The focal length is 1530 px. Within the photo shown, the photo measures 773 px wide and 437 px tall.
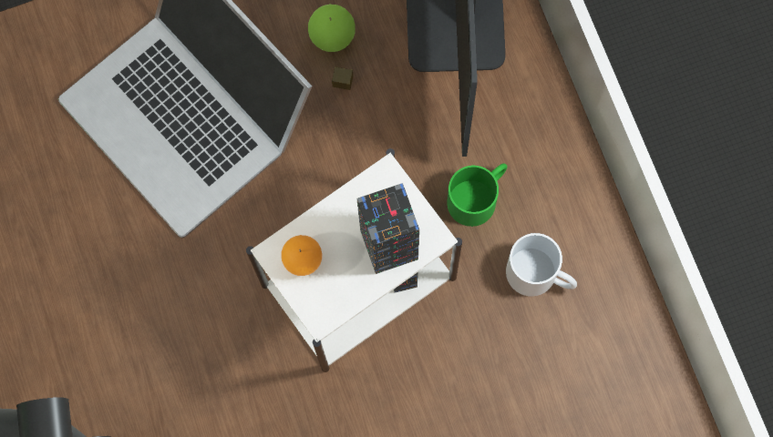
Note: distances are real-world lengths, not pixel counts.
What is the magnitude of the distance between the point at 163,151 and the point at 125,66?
17.3 centimetres

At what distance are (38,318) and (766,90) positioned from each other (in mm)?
1769

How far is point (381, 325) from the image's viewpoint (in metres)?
2.563

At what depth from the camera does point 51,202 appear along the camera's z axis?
2.633 m

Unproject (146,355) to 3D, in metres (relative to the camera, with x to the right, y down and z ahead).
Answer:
(-0.402, 0.230, 2.566)

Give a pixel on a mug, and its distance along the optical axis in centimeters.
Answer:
(536, 266), 259.2 centimeters

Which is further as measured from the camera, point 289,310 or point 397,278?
point 289,310

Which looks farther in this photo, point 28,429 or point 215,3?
point 215,3

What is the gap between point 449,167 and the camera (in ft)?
8.664

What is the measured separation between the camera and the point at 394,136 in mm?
2656

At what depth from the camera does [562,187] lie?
8.629 feet

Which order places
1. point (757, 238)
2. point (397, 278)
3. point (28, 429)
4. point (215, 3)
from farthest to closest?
point (757, 238), point (215, 3), point (397, 278), point (28, 429)

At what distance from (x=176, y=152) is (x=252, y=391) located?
0.436 m

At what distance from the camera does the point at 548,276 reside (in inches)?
101.89

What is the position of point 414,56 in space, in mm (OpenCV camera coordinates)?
(49, -283, 2680)

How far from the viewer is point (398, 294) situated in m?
2.575

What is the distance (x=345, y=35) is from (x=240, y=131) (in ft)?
0.803

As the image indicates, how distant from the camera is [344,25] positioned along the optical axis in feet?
8.636
